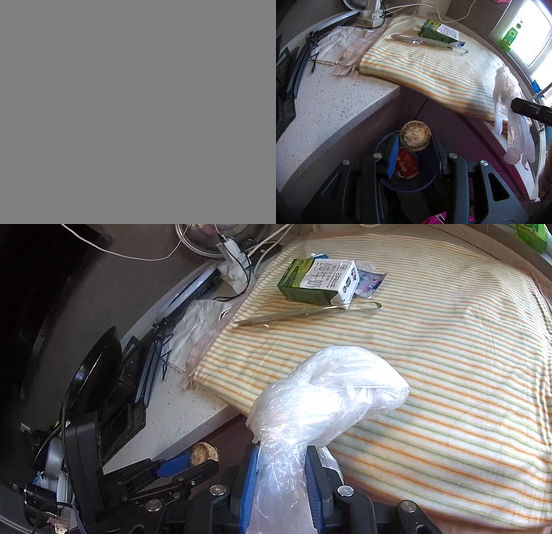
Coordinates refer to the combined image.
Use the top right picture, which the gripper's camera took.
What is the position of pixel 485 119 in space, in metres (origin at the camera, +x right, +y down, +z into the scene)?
(0.146, 0.021, 0.181)

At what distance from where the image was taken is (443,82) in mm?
192

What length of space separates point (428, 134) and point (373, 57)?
153 millimetres

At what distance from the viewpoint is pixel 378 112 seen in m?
0.24

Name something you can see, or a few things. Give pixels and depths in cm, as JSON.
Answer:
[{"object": "speckled counter", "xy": [328, 103], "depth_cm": 13.1}, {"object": "red wrapper", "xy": [406, 164], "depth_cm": 49.0}]

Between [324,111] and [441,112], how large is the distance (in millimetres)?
290

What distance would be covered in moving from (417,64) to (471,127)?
0.675 ft

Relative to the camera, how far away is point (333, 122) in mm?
123

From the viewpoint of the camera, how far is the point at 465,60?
25.6cm

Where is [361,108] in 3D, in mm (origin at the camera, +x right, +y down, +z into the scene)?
(-78, 0, 144)

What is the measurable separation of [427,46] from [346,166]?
0.28 metres

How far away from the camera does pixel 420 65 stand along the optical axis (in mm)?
192

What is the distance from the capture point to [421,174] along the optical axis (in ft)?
1.44

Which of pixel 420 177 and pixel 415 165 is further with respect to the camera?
pixel 415 165

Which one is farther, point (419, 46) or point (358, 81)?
point (419, 46)

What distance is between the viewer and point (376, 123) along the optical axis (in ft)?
0.93

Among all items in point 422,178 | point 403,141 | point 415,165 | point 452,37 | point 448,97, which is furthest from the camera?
point 415,165

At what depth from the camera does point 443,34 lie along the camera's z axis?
0.23 m
